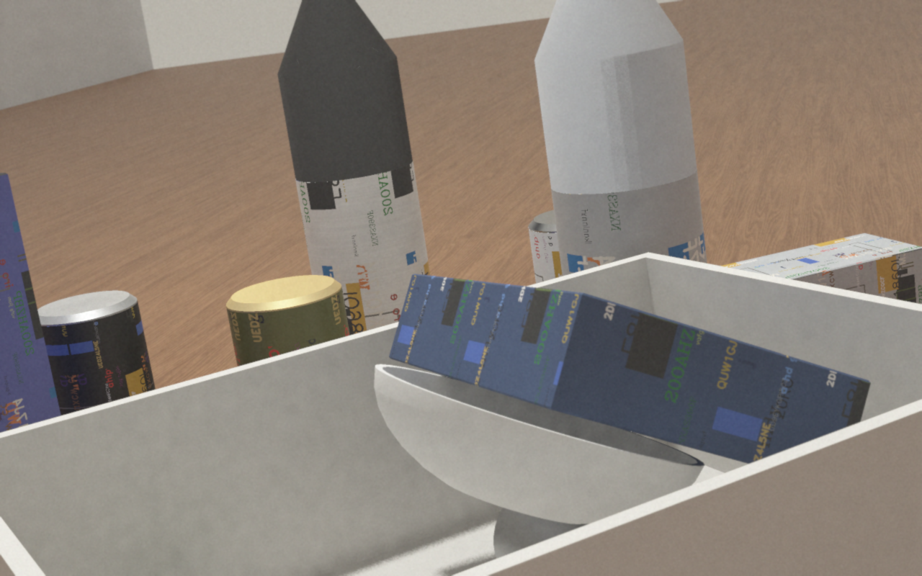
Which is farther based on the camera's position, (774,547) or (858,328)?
(858,328)

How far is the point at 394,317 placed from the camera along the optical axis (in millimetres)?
1049

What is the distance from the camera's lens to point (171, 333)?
51.59 inches

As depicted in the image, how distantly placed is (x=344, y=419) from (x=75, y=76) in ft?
15.254

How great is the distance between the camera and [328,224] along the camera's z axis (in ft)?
3.395

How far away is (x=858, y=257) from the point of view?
3.133ft

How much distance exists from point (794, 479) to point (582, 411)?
0.078m

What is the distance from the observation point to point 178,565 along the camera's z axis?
69.8cm

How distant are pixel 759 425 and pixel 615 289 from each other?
0.268m

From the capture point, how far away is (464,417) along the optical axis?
0.517m

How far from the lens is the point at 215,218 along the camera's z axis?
6.262ft

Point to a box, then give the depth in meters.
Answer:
(623, 367), 0.521 meters

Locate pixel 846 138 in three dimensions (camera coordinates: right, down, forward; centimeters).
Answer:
(48.5, -18.8, 180.8)

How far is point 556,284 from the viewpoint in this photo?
30.82 inches

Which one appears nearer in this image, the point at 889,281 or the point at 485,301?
the point at 485,301

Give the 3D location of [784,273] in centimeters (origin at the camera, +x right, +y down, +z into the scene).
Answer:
(21.2, -0.9, 94.1)

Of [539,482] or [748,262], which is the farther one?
[748,262]

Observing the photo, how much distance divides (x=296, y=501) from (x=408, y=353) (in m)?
0.106
